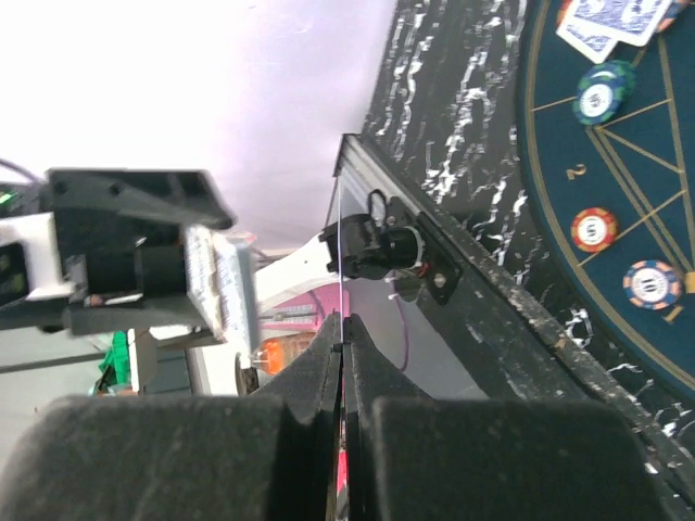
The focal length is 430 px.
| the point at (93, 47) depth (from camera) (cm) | 59.5 |
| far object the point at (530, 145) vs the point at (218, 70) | point at (218, 70) |
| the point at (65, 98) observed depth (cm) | 62.3 |
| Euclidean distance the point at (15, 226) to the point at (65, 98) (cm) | 44.7 |
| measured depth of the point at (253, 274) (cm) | 22.6 |
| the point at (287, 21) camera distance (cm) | 66.7 |
